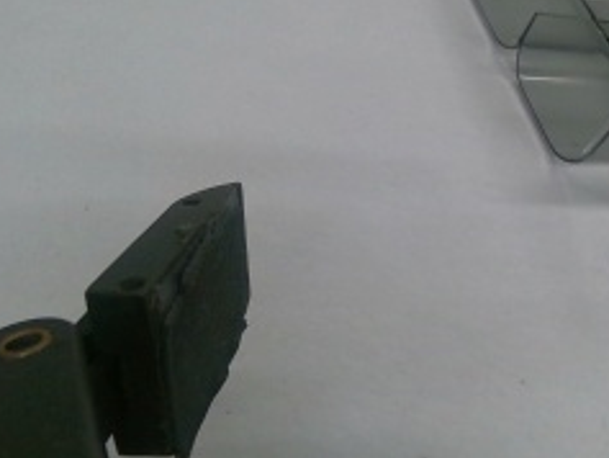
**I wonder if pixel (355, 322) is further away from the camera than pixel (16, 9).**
No

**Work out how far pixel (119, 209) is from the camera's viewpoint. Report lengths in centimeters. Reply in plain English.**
Estimated at 16 centimeters.

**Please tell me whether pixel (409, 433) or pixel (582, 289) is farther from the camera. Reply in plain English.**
It's pixel (582, 289).

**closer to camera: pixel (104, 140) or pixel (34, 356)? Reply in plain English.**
Pixel (34, 356) is nearer the lens.

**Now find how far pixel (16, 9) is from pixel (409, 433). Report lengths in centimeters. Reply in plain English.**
Best guess: 18 centimeters.

